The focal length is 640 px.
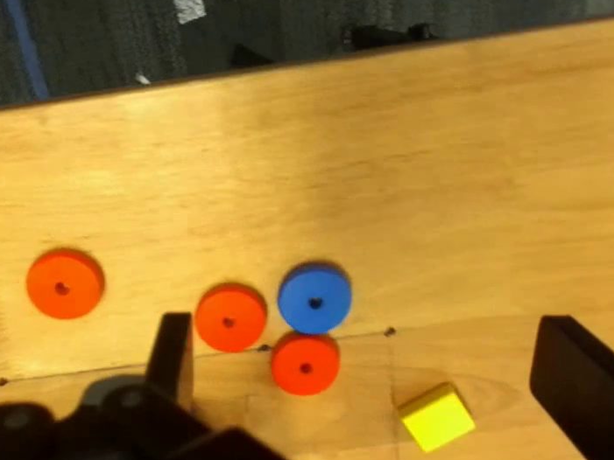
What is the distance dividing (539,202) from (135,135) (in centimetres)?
20.1

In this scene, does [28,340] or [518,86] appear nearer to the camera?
[518,86]

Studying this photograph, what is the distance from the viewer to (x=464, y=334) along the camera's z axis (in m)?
0.356

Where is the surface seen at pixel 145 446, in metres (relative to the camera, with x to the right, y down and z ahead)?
(-0.026, 0.034, 0.099)

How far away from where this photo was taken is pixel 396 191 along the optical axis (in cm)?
32.3

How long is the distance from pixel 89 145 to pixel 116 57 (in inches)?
36.65

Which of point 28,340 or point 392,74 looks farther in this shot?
point 28,340

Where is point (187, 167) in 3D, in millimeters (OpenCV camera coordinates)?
(-58, -30, 308)

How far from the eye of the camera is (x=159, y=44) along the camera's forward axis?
115.7 centimetres

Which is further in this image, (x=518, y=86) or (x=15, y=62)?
(x=15, y=62)

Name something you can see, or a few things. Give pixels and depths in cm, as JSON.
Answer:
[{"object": "blue disc", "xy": [314, 300], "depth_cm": 33.6}, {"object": "yellow square", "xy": [439, 418], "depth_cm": 36.3}, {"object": "wooden table", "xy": [471, 153], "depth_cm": 31.9}]

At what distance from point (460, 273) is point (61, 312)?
0.207 metres

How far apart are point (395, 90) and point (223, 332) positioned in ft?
0.483

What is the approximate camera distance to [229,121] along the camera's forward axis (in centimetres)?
30.2

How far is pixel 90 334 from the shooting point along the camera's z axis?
0.335 m

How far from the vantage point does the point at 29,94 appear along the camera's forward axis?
1162 millimetres

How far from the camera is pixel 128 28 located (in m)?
1.139

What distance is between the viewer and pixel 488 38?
0.300 m
